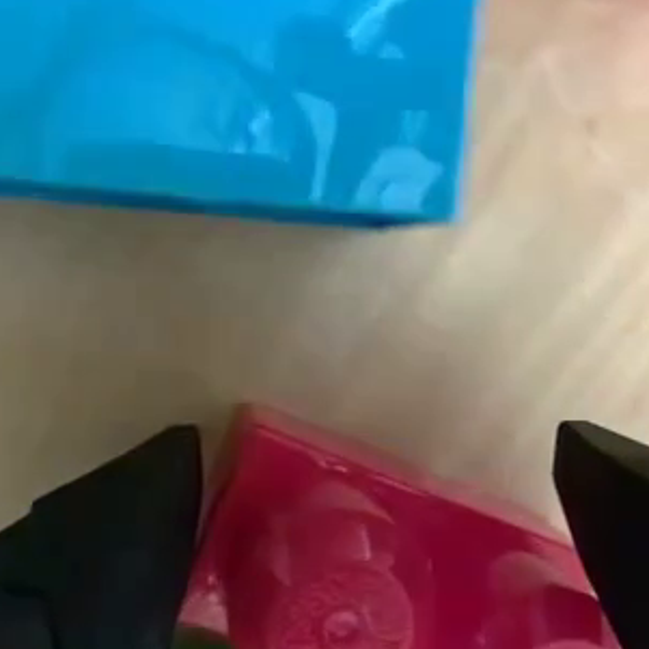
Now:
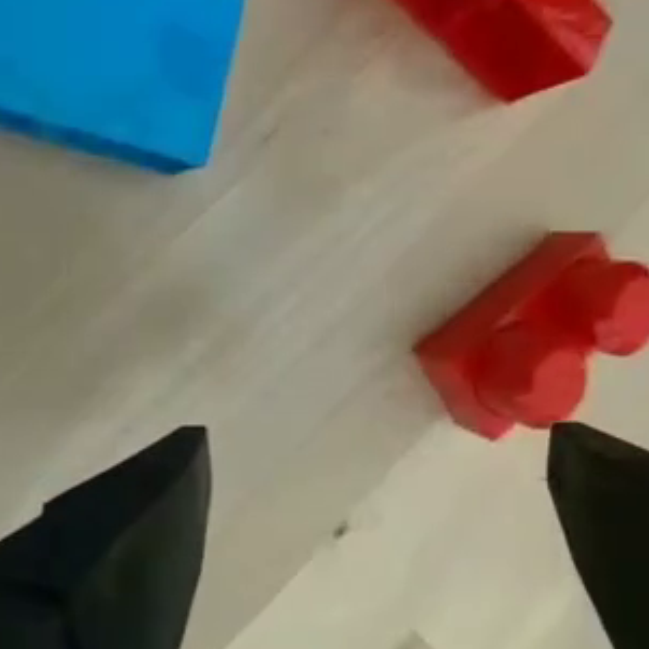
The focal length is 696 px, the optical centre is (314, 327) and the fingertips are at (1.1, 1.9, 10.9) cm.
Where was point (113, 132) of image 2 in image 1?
[296, 198]
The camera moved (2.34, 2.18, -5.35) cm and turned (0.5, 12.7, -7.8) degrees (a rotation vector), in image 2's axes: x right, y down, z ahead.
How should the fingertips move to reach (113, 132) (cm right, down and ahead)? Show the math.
Same point in image 1: (296, 198)
Lens distortion: small
Corrected for the turn = (296, 198) rotated by (-0.5, -12.7, 7.8) degrees = (157, 189)
Shift in y = 189 - 132 = 57 px
Pixels from centre = 189 - 327 = -138 px
Depth = (focal length * move down - pixels from centre * move ahead) / shift = (696 * 2.18 - (-138) * (-5.35)) / 57 = (1517.28 - 738.3) / 57 = 778.98 / 57 = 13.7 cm
Right of the camera = (x - centre x) * depth / focal length = (113 - 314) * 13.7 / 696 = -4.0 cm
Down from the camera = (y - centre y) * depth / focal length = (132 - 327) * 13.7 / 696 = -3.8 cm
From the fingertips = (right, down, depth) - fingertips = (-4.0, -3.8, 13.7) - (1.1, 1.9, 10.9) = (-5.1, -5.7, 2.8) cm
Between the fingers? no
